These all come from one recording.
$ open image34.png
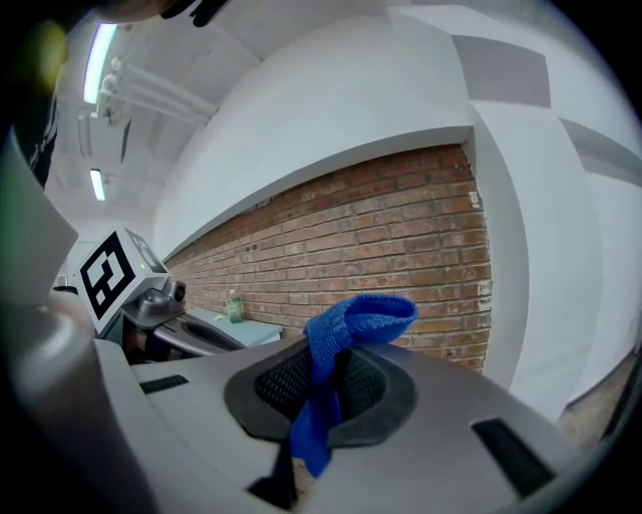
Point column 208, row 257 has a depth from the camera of 1146 mm.
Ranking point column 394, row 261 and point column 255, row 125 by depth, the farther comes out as point column 255, row 125.
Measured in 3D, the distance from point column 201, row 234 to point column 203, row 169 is 568 mm.
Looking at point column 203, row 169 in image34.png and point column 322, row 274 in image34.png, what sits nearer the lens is point column 322, row 274 in image34.png.
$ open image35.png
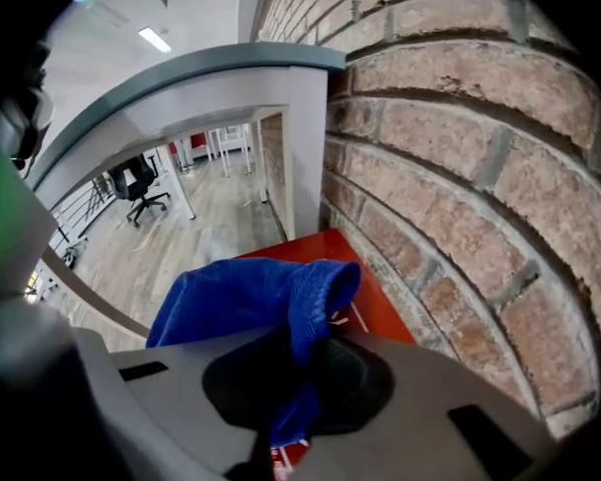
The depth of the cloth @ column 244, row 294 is 110 mm.
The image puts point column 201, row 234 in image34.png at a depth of 1093 mm.
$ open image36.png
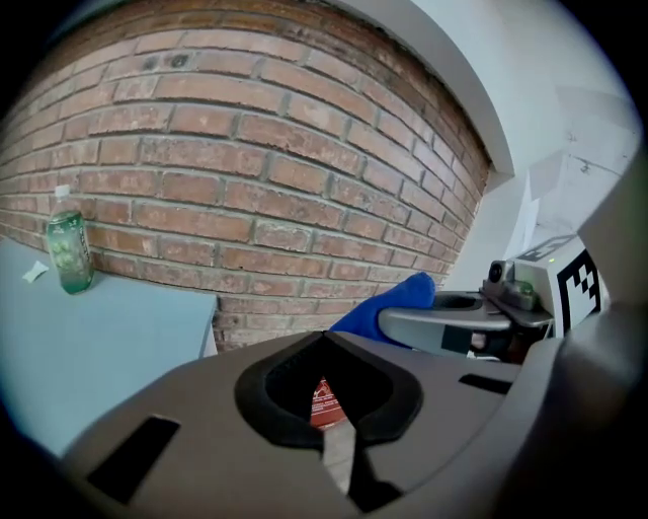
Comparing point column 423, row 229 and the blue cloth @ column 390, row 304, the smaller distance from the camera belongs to the blue cloth @ column 390, row 304.
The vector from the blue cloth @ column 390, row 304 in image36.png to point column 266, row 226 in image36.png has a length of 243 mm.
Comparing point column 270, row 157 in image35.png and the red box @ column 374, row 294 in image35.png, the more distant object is point column 270, row 157 in image35.png.
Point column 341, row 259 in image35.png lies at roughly 149 mm from the camera.
